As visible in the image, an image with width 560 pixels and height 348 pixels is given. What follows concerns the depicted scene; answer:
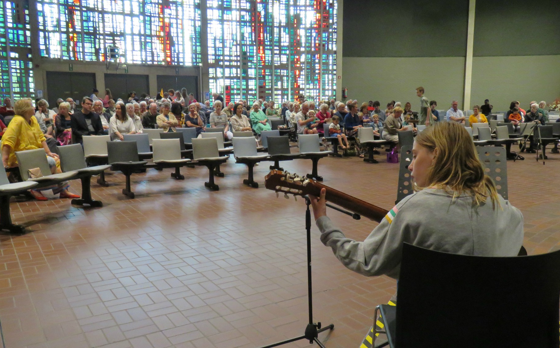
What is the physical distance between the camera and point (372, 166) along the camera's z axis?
37.1 feet

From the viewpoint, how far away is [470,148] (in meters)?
1.70

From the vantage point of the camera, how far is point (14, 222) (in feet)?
20.2

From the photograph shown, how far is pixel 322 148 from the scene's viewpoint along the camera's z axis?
14.9 metres

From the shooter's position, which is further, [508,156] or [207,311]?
[508,156]

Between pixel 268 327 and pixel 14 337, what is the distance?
5.84 feet

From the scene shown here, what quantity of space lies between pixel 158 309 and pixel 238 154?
5.61 metres

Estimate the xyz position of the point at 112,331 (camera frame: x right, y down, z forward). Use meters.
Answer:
(-1.21, 1.13, 3.25)

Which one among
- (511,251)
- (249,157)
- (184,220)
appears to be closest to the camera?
(511,251)

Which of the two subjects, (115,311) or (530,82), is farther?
(530,82)

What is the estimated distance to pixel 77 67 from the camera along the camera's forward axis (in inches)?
780

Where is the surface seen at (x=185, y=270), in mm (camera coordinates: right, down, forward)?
(-925, 945, 4409)

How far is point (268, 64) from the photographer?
2549 cm

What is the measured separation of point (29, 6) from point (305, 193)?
2053 centimetres

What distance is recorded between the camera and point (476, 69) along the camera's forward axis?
25.9 metres

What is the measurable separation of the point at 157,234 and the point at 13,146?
290 centimetres

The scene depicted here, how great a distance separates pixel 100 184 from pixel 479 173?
8497 mm

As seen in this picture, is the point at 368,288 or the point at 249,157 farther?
the point at 249,157

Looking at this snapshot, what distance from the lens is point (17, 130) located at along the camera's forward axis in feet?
22.0

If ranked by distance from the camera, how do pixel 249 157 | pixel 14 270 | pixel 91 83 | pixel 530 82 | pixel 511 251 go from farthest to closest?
pixel 530 82 > pixel 91 83 > pixel 249 157 > pixel 14 270 > pixel 511 251

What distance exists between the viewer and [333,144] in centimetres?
1360

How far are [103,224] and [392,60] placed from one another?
23118 mm

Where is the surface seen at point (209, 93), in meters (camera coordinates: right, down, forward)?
(-3.73, -4.28, 23.69)
